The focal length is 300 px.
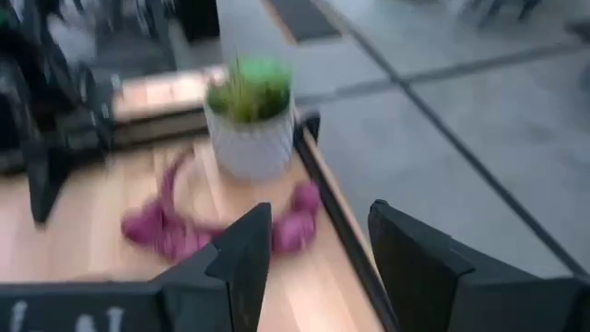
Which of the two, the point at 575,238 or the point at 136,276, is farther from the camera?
the point at 575,238

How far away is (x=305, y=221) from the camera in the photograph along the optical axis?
1.313 ft

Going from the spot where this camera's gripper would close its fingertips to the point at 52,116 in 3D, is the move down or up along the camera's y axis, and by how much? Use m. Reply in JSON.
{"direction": "up", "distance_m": 0.088}

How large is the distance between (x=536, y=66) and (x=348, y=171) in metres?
2.214

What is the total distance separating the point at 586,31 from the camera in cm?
310.2

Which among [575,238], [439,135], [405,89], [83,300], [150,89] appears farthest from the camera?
[405,89]

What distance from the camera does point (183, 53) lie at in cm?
227.1

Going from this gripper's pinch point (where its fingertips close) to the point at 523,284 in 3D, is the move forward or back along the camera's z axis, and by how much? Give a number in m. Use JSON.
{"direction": "back", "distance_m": 0.064}

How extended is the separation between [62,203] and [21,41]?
23.7 centimetres

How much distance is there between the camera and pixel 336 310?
0.399 metres

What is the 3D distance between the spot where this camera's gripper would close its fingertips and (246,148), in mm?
345

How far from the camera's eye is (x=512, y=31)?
301.7 centimetres

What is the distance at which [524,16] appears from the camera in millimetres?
3300

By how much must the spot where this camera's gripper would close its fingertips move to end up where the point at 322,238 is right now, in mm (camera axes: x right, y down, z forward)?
(33, 95, 356)

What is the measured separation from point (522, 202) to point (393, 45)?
1675 mm

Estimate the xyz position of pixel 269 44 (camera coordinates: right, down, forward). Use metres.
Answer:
(-0.206, -1.017, 2.507)

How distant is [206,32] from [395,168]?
67.08 inches

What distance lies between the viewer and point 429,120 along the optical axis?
2.039 metres

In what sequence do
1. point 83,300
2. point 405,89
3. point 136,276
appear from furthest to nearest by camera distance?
point 405,89 > point 136,276 > point 83,300

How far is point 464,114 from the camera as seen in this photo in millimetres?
2077

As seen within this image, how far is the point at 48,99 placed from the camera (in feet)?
1.325

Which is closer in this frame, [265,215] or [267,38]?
[265,215]

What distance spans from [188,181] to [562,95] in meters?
2.987

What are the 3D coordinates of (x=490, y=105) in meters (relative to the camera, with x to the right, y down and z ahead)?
(1.442, -0.438, 2.164)

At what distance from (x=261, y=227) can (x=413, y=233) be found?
0.040m

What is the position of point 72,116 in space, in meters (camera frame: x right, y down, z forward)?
(-0.328, -0.072, 0.437)

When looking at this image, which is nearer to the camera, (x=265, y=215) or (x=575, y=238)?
(x=265, y=215)
